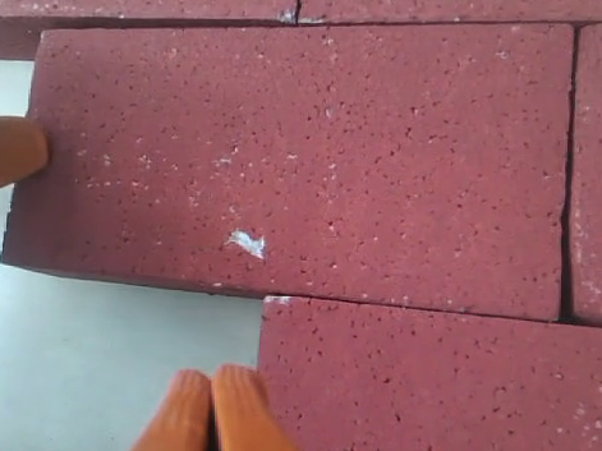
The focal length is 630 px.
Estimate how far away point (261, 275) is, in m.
0.264
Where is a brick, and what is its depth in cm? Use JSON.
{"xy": [390, 159], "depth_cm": 25.8}
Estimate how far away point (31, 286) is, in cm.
34.1
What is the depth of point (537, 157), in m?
0.244
